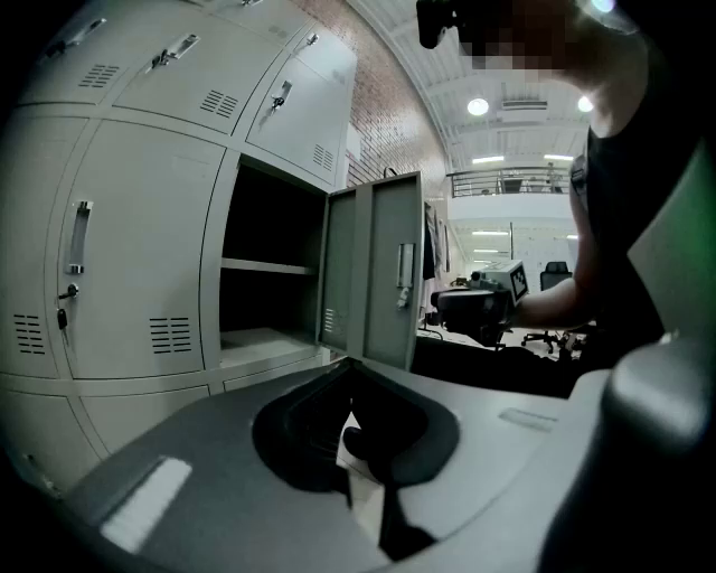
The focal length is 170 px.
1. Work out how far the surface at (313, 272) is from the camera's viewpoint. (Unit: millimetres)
472 mm
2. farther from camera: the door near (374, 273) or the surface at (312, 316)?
the surface at (312, 316)
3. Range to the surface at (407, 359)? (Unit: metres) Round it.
0.32 m
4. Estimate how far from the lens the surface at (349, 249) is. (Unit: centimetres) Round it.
41 cm
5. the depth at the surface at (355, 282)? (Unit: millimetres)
393 mm
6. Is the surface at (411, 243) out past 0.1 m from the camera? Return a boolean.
true
